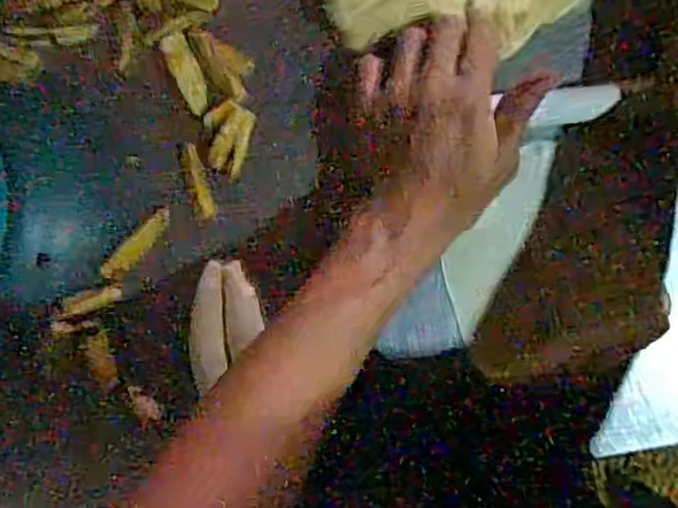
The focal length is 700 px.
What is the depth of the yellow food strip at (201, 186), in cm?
46.8
